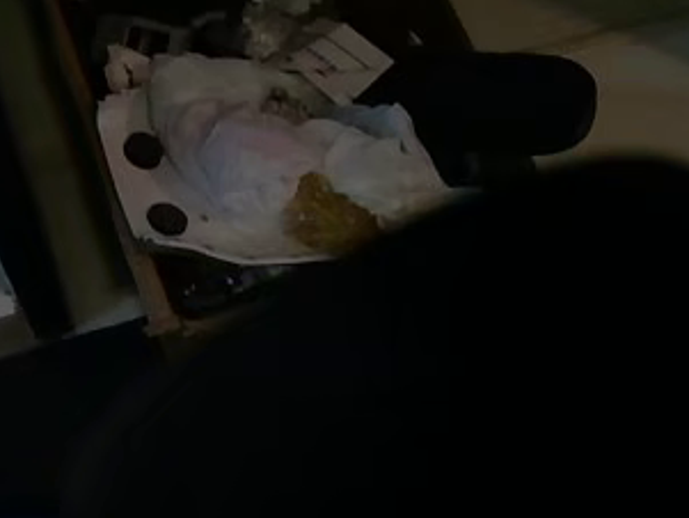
<question>Point [390, 17] is how far from the camera?
A. 8338 mm B. 3864 mm C. 830 mm D. 1791 mm</question>
<answer>C.</answer>
<question>Estimate the camera's range to point [470, 67].
A. 1229 mm B. 717 mm C. 418 mm D. 2106 mm</question>
<answer>B.</answer>
<question>Estimate how far point [351, 65] lies from point [14, 322] in the physical scene.
A. 183 mm B. 99 mm C. 623 mm D. 338 mm</question>
<answer>D.</answer>
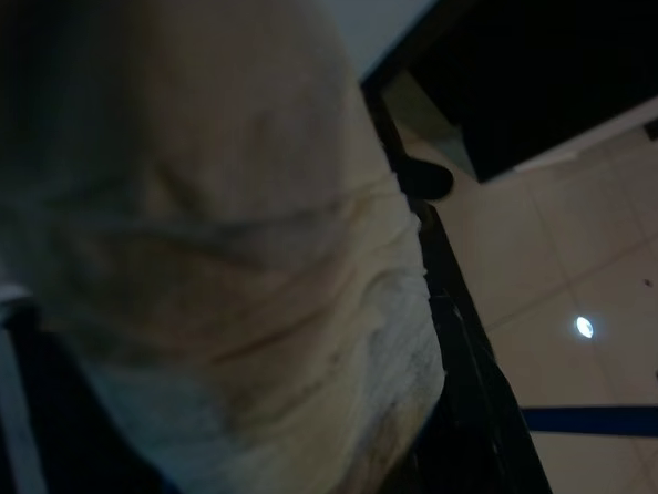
<question>Point [463, 366] is how far from the camera?
A. 145 mm B. 69 mm C. 301 mm D. 33 mm</question>
<answer>B.</answer>
<question>Estimate the camera's range to point [402, 399].
A. 33 mm B. 67 mm C. 16 mm D. 136 mm</question>
<answer>B.</answer>
<question>Estimate how far point [266, 418] lies from point [414, 486] in the physical scene.
A. 12 mm B. 24 mm C. 51 mm</question>
<answer>B.</answer>
